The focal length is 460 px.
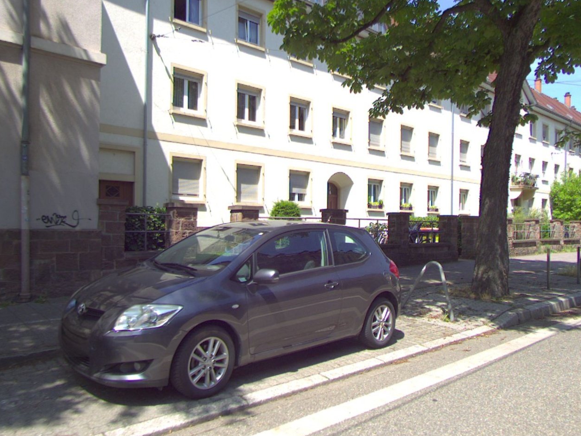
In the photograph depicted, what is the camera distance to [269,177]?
18.6m

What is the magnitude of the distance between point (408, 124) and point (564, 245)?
9693 millimetres

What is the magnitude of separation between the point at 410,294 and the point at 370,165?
50.0 ft

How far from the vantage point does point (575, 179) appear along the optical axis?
38.9m

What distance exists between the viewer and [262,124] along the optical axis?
1835 centimetres

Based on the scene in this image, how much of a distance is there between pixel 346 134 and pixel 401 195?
213 inches

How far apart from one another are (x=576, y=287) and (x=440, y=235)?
20.4 ft

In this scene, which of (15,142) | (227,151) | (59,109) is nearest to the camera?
(15,142)

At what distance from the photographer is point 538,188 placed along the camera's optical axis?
37347 millimetres

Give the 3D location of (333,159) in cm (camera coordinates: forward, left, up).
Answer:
(2115, -193, 254)

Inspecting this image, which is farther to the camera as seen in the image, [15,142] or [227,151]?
[227,151]

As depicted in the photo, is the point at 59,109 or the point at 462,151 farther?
the point at 462,151

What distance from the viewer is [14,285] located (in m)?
7.10

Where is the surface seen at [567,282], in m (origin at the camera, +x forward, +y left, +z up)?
(11.56, -6.73, -1.52)

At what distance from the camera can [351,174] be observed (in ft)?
72.3

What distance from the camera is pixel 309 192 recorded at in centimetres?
2021

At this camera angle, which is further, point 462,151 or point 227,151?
point 462,151

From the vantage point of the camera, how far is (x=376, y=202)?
23.4 meters

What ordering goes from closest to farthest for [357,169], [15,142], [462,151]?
[15,142] → [357,169] → [462,151]

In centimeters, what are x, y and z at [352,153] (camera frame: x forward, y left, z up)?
(2206, -292, 295)

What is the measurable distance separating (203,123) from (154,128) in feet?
6.48

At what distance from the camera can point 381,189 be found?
23808 millimetres

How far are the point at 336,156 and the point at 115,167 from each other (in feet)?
34.0
